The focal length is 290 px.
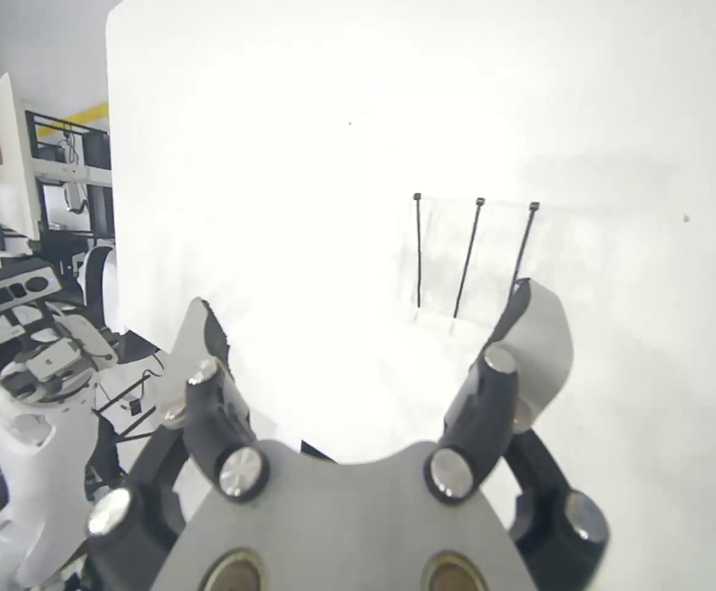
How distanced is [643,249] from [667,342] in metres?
0.058

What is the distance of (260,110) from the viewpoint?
30.0 cm

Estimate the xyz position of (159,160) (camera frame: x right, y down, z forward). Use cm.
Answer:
(-31.7, -21.8, 42.3)

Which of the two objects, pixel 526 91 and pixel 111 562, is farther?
pixel 526 91

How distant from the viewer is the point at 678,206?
155 millimetres

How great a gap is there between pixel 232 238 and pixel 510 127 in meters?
0.326

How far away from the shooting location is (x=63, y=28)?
1.816 m

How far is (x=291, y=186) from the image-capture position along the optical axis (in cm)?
29.5

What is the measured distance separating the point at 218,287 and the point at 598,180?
41.9cm

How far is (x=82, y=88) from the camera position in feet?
5.875

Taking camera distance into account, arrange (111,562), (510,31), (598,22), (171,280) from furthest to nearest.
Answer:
(171,280), (510,31), (598,22), (111,562)

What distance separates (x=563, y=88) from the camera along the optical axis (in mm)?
171

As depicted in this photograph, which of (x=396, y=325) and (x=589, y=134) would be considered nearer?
(x=589, y=134)

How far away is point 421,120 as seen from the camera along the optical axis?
21.7 centimetres

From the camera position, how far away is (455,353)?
0.756ft

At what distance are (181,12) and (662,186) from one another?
546mm

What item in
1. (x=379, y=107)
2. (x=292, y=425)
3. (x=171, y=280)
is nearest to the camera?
(x=379, y=107)

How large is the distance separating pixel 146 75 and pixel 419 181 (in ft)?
1.601

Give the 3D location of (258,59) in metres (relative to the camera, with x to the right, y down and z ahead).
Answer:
(-0.108, -0.261, 0.288)

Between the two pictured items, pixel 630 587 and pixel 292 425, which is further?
pixel 292 425

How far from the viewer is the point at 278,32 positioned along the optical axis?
270 mm

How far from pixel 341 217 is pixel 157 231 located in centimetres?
37.9

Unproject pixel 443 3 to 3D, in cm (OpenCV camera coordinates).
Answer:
(6.4, -21.7, 19.4)
